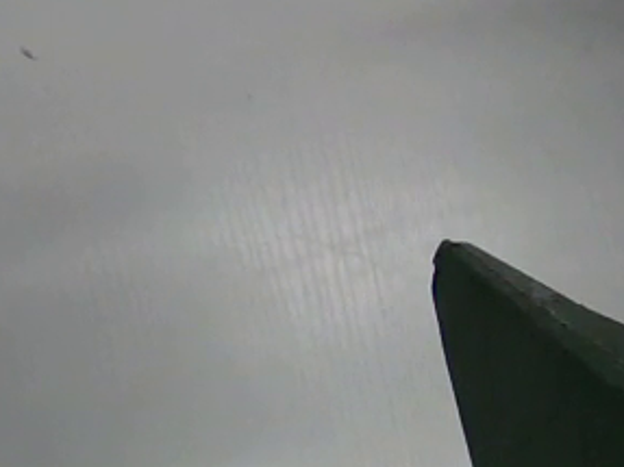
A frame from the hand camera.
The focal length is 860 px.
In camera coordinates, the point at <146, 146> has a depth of 32.8 centimeters.
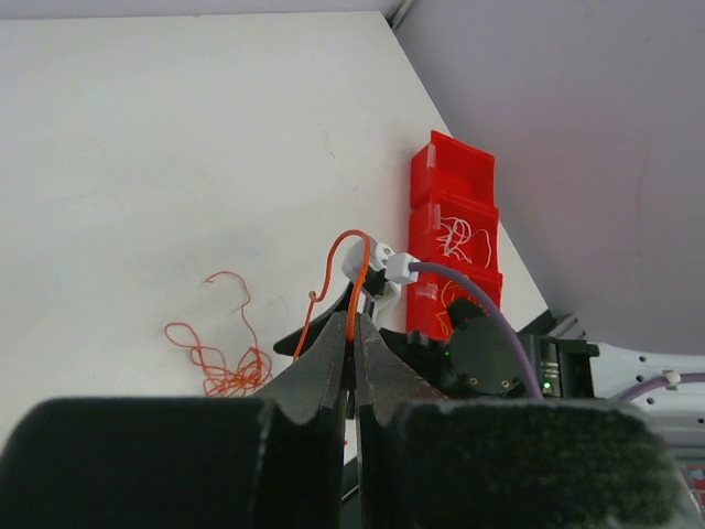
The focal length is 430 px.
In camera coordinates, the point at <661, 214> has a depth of 68.6 centimeters.
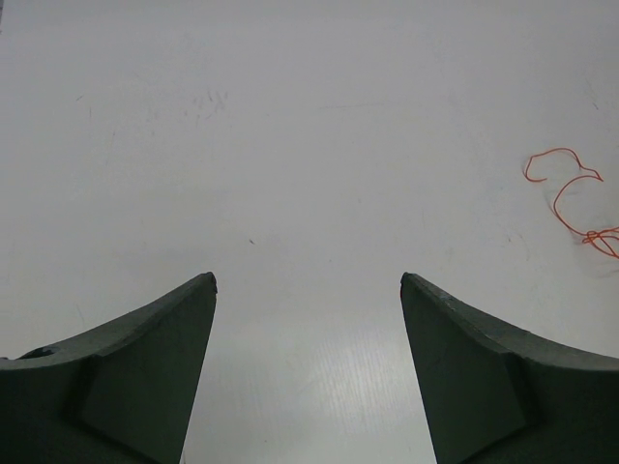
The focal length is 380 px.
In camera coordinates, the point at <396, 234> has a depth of 43.6 centimeters.
